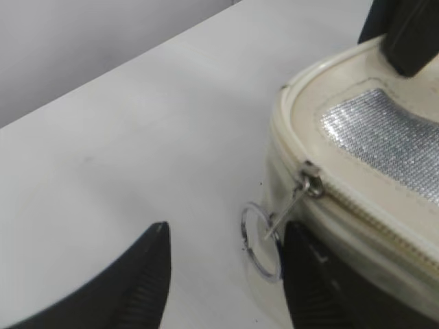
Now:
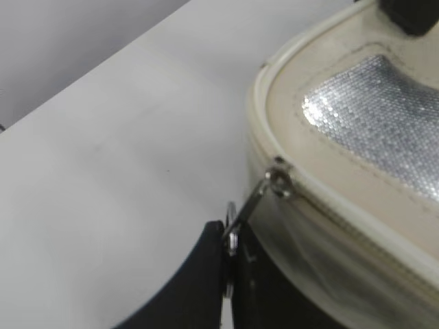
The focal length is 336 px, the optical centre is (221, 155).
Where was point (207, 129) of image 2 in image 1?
[190, 147]
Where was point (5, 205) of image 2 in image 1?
out of view
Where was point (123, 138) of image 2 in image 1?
[102, 151]
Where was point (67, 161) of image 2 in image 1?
[38, 171]
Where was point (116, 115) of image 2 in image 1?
[95, 127]
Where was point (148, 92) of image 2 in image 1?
[129, 107]
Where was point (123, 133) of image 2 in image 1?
[101, 146]
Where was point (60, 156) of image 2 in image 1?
[30, 166]
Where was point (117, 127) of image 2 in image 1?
[95, 139]
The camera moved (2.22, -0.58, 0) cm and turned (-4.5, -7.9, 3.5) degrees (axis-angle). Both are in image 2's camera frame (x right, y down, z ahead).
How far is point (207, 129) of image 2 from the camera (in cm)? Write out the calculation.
In image 1: (190, 147)
Lens distortion: small
With the camera's turn undone = (190, 147) rotated by (4.5, 7.9, -3.5) degrees = (235, 121)
Parallax in x = 235 - 207 = 28 px
Pixels from centre = 235 - 221 = 14 px
Depth = (focal length × move right - pixels from centre × move ahead) / parallax = (336 × 2.22 - 14 × 0) / 28 = (745.92 - 0) / 28 = 745.92 / 28 = 26.6 cm
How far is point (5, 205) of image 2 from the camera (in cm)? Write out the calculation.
In image 1: out of view, so can't triangulate
Depth ≈ 24.4 cm
